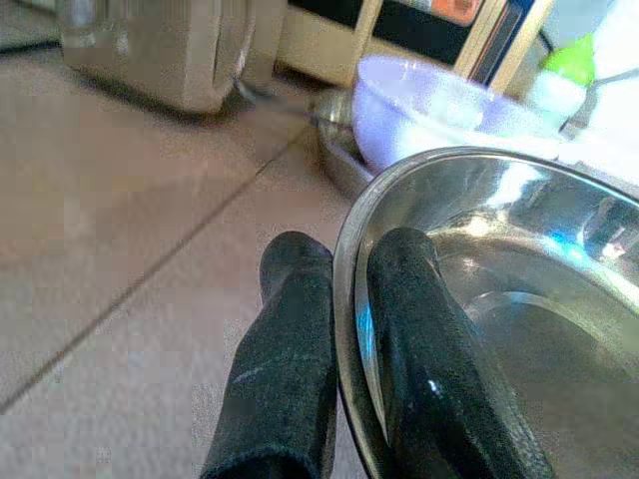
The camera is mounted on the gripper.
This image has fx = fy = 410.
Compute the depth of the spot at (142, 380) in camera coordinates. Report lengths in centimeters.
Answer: approx. 12.6 centimeters
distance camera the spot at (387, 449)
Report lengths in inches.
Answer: approx. 2.5 inches
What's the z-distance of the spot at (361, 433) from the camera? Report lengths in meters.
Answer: approx. 0.064 meters
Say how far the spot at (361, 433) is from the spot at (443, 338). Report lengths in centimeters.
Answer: approx. 2.0 centimeters
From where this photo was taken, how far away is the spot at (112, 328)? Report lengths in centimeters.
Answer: approx. 13.7 centimeters
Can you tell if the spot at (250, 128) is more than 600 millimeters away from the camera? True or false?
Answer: false
